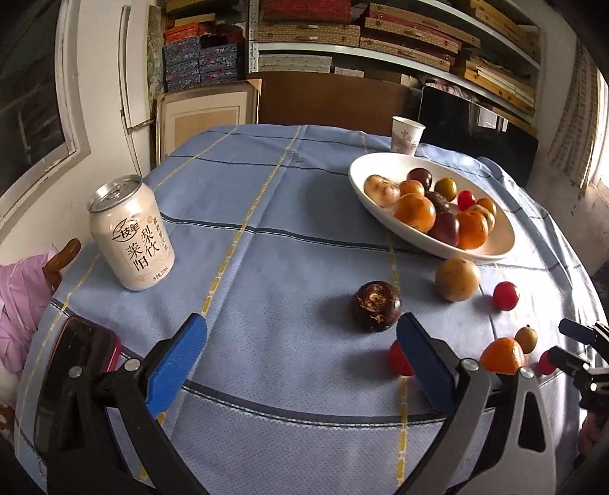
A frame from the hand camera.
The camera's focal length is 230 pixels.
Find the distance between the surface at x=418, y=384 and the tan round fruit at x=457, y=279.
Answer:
The distance is about 3.7 inches.
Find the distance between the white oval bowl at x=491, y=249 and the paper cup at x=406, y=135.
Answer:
The distance is about 11.5 inches.
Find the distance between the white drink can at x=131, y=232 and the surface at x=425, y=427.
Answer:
The distance is about 9.9 inches.
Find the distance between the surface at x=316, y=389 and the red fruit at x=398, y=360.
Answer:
The distance is about 2.2 inches.
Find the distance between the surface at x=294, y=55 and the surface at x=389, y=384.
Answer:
The distance is about 55.2 inches.
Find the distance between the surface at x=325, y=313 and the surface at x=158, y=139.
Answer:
The distance is about 58.3 inches.
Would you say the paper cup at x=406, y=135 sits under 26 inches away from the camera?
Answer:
yes
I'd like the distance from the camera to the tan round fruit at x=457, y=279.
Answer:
It's about 6.6 inches away.
